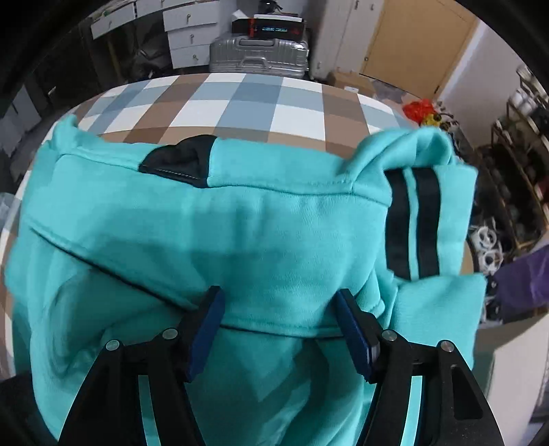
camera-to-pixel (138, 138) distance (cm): 18.9
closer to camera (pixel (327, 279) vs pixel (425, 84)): pixel (327, 279)
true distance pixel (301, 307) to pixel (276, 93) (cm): 26.9
